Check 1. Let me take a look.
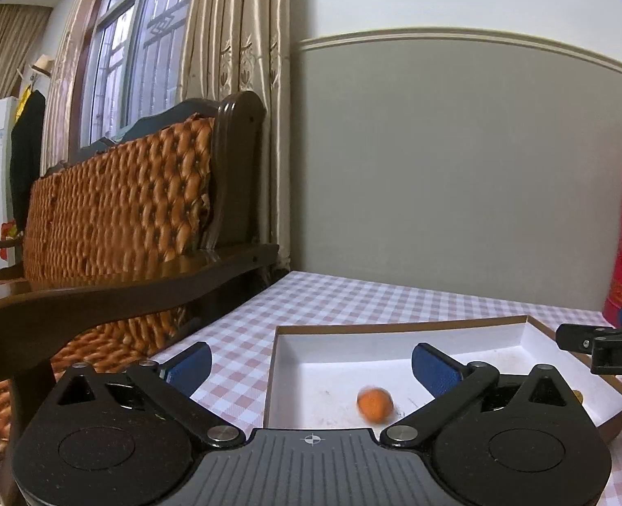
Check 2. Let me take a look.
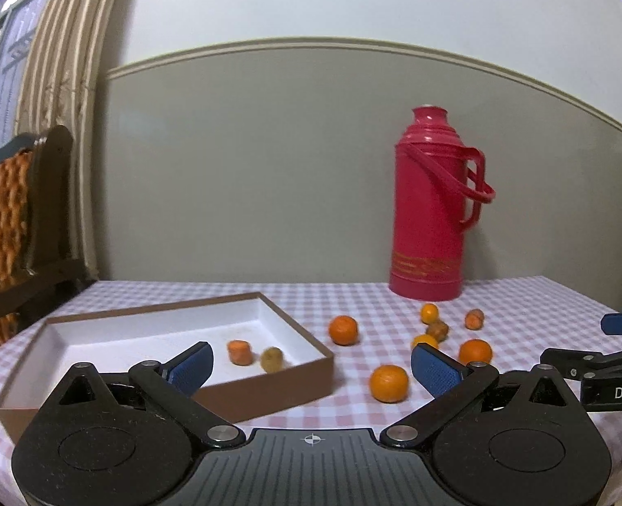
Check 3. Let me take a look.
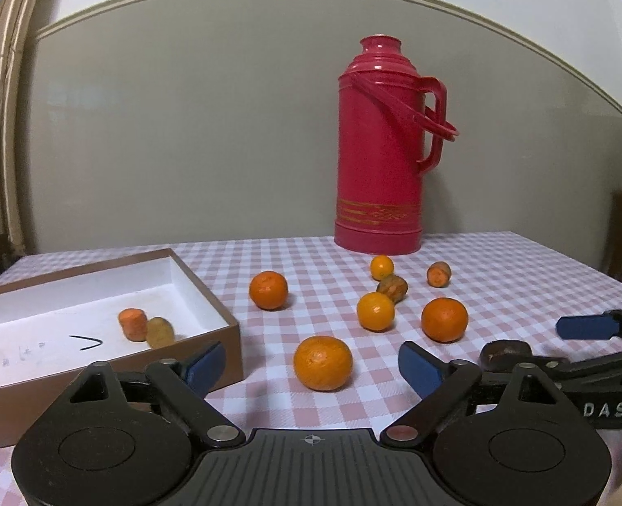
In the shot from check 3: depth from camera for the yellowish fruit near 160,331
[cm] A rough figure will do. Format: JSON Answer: {"value_cm": 21}
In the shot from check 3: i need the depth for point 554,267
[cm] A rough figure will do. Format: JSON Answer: {"value_cm": 42}
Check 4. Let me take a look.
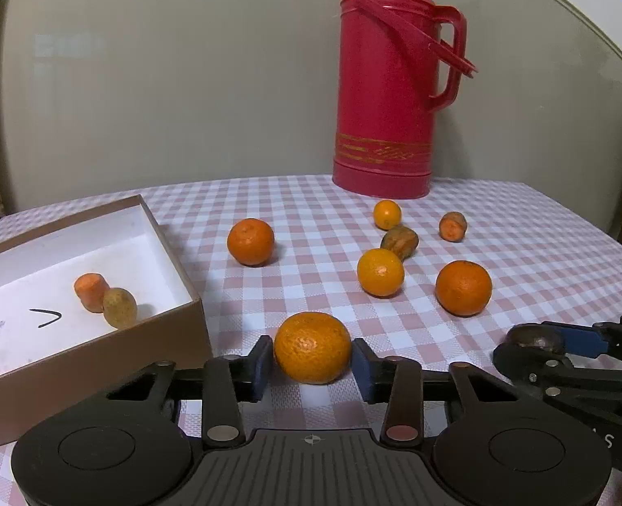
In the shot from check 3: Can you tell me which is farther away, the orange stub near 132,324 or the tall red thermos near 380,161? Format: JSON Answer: {"value": "tall red thermos"}
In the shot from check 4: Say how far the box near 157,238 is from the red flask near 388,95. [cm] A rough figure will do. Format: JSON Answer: {"value_cm": 32}
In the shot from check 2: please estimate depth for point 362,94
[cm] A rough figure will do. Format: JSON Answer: {"value_cm": 61}
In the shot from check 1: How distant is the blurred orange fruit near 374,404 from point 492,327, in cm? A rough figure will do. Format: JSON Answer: {"value_cm": 20}
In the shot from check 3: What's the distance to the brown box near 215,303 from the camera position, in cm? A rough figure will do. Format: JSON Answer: {"value_cm": 22}
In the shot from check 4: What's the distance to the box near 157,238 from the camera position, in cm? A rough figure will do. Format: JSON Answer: {"value_cm": 21}
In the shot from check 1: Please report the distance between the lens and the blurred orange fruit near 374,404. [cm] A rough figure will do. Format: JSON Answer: {"value_cm": 22}
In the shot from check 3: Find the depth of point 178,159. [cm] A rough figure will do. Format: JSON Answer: {"value_cm": 52}
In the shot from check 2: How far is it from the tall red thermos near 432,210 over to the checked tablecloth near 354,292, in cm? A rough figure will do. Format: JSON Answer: {"value_cm": 22}
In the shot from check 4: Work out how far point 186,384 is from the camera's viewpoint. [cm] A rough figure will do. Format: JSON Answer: {"value_cm": 9}
